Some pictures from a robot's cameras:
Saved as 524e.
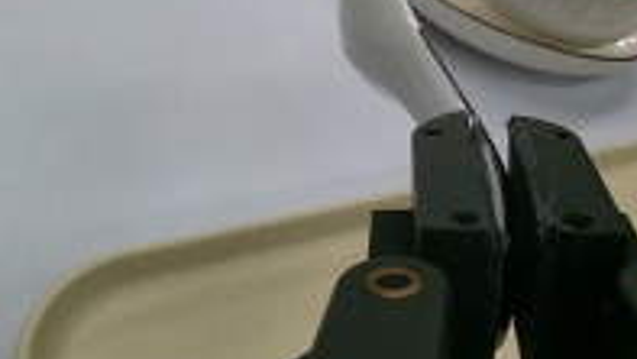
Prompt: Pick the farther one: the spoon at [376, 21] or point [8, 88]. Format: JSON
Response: {"estimate": "point [8, 88]"}

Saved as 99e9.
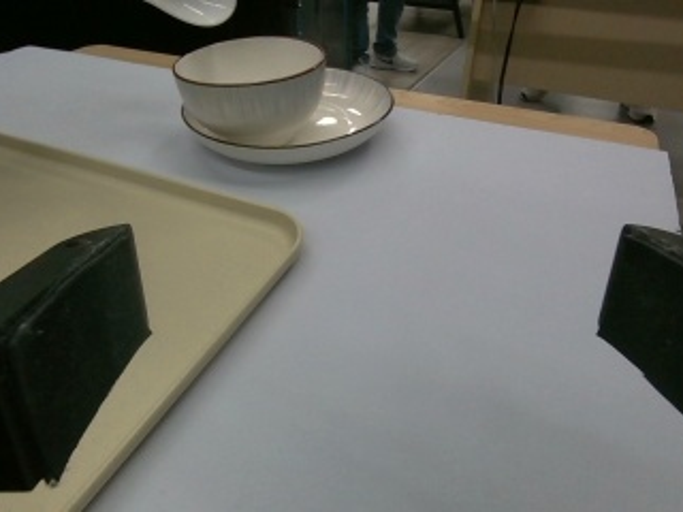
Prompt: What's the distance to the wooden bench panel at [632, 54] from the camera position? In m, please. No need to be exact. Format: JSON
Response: {"estimate_m": 1.24}

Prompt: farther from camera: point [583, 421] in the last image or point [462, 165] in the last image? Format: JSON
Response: {"estimate": "point [462, 165] in the last image"}

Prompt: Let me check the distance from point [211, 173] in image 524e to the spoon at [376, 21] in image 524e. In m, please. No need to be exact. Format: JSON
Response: {"estimate_m": 0.12}

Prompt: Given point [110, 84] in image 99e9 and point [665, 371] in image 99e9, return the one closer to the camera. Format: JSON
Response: {"estimate": "point [665, 371] in image 99e9"}

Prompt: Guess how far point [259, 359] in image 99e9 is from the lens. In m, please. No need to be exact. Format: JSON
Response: {"estimate_m": 0.23}

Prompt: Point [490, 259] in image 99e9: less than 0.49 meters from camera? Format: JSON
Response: {"estimate": true}

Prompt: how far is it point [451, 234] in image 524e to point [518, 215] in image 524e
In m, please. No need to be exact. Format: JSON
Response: {"estimate_m": 0.02}

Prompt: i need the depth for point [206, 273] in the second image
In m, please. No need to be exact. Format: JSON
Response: {"estimate_m": 0.27}

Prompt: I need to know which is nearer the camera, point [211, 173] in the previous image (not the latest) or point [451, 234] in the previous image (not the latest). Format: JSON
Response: {"estimate": "point [451, 234] in the previous image (not the latest)"}

